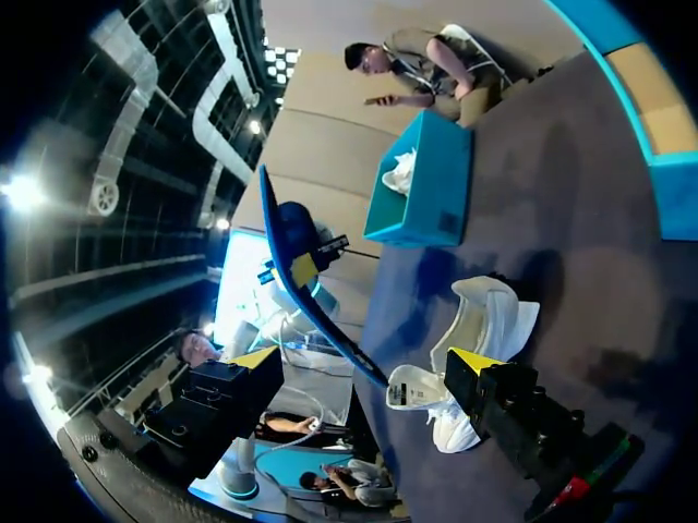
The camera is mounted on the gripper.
pixel column 329, row 106 distance from lens: 2.06 m
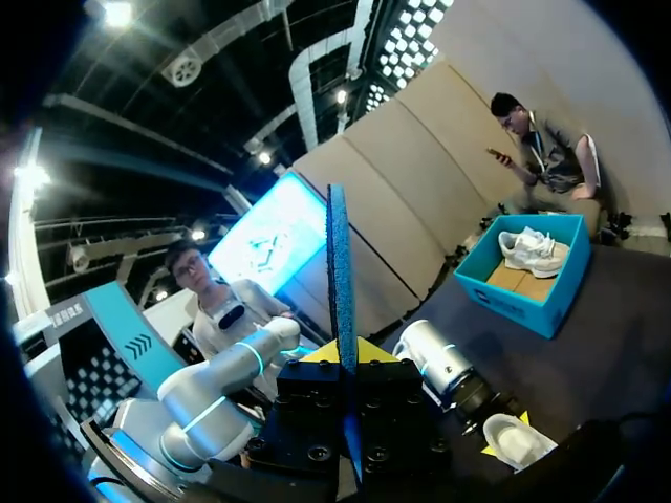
pixel column 372, row 248 distance from lens: 1.97 m
